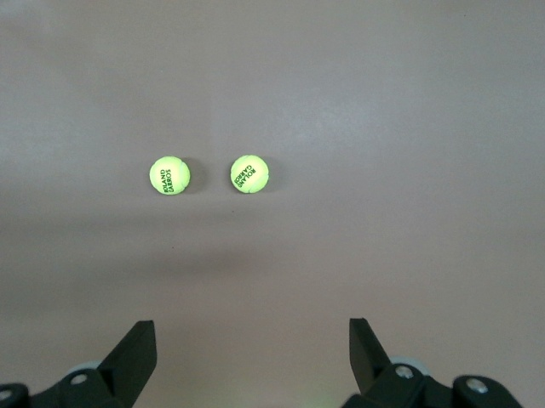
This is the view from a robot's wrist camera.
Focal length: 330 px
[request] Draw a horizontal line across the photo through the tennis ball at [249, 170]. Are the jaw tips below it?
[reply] yes
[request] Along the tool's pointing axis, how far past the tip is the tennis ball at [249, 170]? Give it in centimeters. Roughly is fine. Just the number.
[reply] 41
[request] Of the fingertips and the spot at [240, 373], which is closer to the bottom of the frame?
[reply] the spot at [240, 373]
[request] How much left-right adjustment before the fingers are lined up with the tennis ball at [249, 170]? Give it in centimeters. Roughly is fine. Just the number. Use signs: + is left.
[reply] +3
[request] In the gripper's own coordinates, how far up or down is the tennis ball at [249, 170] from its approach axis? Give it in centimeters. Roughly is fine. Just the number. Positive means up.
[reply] +7
